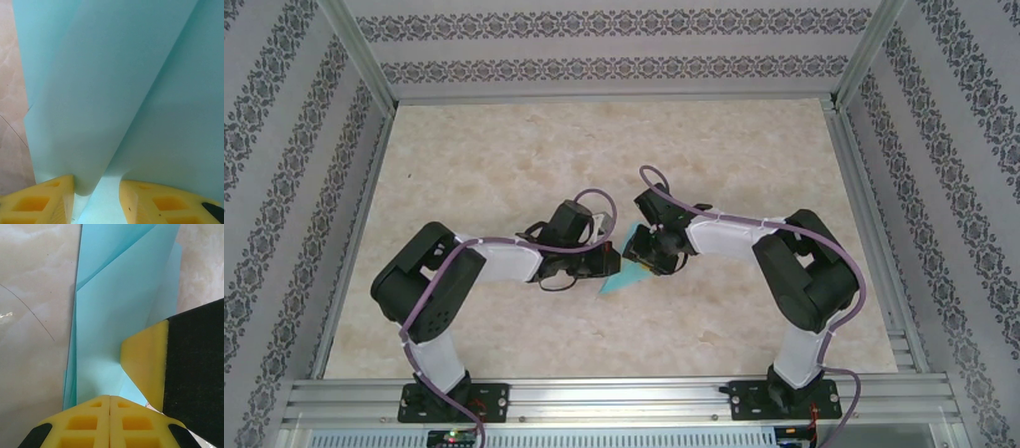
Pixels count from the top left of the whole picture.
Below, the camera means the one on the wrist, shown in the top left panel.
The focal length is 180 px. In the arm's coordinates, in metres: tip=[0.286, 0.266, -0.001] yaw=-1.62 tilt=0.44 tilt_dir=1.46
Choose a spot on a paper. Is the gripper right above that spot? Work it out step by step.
Paper: pixel (137, 84)
Where the gripper would land: (101, 183)
Offset right in the image: about 0.014 m
Offset up in the image: about 0.053 m
Image right, in the arm's axes = (cos(yaw), sin(yaw)) = (cos(-1.62), sin(-1.62)) = (-0.049, -0.999)
Image up, in the arm's axes = (-sin(yaw), cos(yaw)) = (0.999, -0.049)
Move = offset right * image right + offset up * image up = 0.014 * (-0.049, -0.999) + 0.053 * (0.999, -0.049) = (0.052, -0.017) m
New position = tip + move = (0.286, 0.266) + (0.052, -0.017) = (0.338, 0.249) m
Length of the move = sqrt(0.052^2 + (-0.017)^2) = 0.055 m
Lined up (within 0.02 m)? 0.055 >= 0.02, so no
